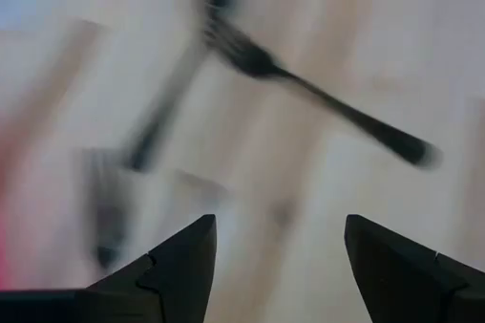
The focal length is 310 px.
Q1. Fingertips to the dark fork @ (x=248, y=57): how far? Roughly is fine.
A1. ~15 centimetres.

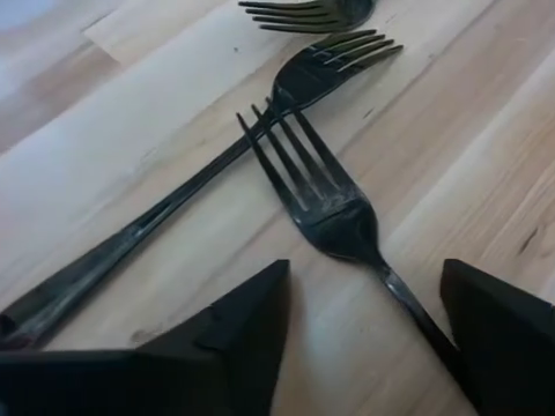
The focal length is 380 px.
Q2. Fingertips to the dark fork @ (x=348, y=52): how far? Roughly is fine.
A2. ~8 centimetres.

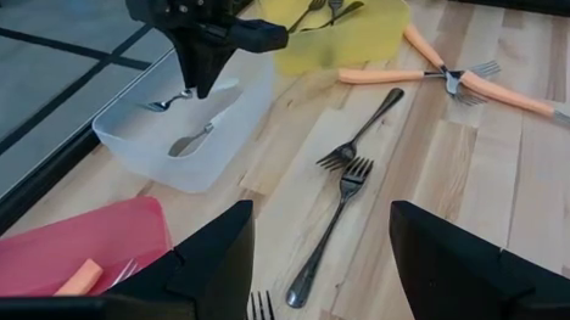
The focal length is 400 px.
Q3. Fingertips to the silver fork @ (x=359, y=168): how far? Roughly is fine.
A3. ~31 centimetres.

